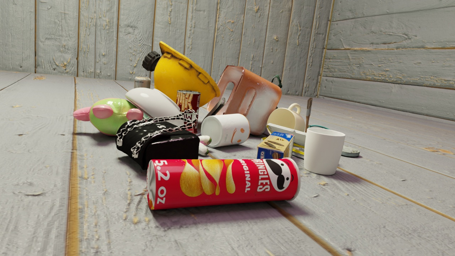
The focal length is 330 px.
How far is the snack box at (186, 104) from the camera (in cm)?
94.3
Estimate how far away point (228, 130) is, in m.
0.81
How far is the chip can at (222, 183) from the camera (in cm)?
48.2
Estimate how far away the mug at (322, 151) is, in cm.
73.5
